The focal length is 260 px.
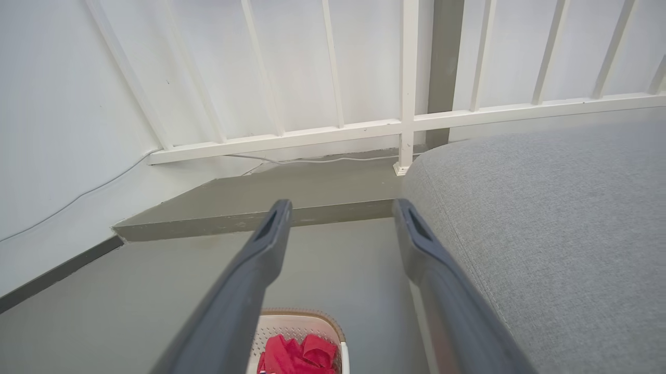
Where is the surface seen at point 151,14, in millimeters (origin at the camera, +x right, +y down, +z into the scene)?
(-531, -498, 707)

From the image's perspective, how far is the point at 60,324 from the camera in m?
0.63

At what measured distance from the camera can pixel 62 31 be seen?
597 millimetres

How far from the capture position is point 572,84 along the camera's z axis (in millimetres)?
740

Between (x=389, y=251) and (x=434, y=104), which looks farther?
(x=434, y=104)

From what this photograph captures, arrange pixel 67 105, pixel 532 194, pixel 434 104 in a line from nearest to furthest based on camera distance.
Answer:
pixel 532 194
pixel 67 105
pixel 434 104

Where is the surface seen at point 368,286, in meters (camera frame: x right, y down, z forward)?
(0.082, 0.243, 0.611)

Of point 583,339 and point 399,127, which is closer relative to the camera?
point 583,339

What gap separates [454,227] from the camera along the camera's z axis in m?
0.32

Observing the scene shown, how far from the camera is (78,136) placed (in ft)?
2.27

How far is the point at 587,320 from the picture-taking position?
189 mm

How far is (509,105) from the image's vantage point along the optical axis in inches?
29.99

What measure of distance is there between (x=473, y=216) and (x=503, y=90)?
26.08 inches

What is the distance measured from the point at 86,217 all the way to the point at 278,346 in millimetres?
794

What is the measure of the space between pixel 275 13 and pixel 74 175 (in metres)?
0.78

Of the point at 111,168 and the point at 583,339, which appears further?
the point at 111,168

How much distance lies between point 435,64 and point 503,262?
31.98 inches

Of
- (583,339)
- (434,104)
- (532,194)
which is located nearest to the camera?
(583,339)

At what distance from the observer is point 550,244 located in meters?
0.25

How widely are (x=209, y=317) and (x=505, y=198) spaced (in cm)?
35.0

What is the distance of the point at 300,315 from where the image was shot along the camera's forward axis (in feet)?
1.43

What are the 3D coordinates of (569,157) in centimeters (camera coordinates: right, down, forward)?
(32.5, -3.9, 34.1)

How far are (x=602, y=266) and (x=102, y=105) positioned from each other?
1.08 m
